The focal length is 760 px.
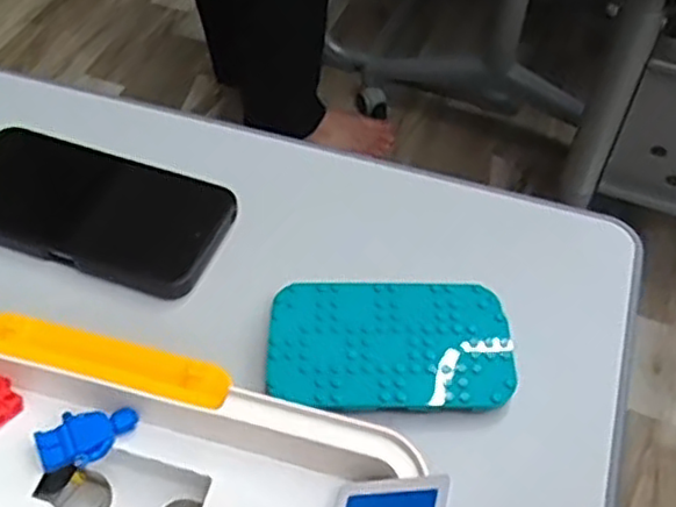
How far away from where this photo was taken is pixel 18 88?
52.6cm

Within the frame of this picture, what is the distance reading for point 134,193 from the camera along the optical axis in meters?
0.464

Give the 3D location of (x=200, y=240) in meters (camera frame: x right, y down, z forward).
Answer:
(-0.080, -0.008, 0.443)

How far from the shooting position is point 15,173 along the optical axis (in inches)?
18.53

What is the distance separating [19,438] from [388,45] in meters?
1.567

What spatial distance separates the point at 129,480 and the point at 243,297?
0.135 metres

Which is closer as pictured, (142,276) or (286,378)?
(286,378)

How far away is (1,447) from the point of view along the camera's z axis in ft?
1.002

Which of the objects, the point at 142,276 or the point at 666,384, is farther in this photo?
the point at 666,384

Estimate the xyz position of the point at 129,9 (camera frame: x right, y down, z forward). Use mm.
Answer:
(-441, -514, 1610)

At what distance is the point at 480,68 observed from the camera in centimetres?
123.9

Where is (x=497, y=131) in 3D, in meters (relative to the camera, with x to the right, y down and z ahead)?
(0.301, -0.229, 1.437)

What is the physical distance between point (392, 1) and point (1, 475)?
156.8 centimetres

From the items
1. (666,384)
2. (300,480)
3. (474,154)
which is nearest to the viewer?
(300,480)

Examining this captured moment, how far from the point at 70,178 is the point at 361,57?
108.1 cm

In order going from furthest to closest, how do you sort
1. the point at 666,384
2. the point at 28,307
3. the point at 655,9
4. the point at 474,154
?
the point at 474,154, the point at 666,384, the point at 655,9, the point at 28,307

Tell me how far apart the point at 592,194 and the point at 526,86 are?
0.985 ft

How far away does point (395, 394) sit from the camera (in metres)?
0.379

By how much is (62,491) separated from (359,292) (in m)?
0.180

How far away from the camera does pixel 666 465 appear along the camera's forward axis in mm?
1011

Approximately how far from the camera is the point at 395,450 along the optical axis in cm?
29.1

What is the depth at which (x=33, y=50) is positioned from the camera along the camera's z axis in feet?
5.183

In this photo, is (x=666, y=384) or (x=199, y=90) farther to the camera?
(x=199, y=90)
